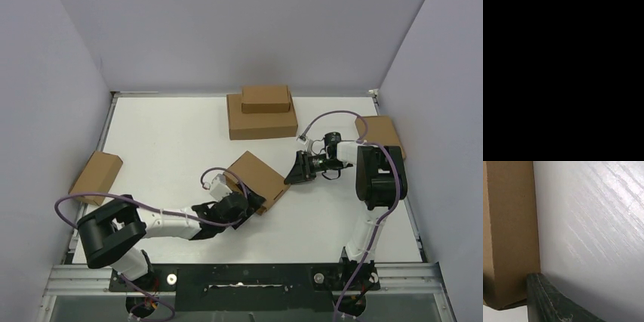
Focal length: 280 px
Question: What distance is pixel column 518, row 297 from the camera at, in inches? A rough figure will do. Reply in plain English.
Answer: Estimated at 6 in.

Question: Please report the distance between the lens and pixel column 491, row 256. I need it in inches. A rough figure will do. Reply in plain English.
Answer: It's about 5 in away.

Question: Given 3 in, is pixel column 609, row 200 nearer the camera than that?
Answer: no

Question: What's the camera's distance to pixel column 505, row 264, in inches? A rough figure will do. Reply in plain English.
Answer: Its depth is about 5 in.

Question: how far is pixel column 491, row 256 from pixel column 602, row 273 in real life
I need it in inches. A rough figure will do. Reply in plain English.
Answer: 2 in

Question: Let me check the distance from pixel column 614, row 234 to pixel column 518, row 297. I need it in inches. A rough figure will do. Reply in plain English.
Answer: Straight line: 2 in.

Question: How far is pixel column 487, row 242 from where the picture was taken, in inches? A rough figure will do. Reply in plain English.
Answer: That's 5 in.

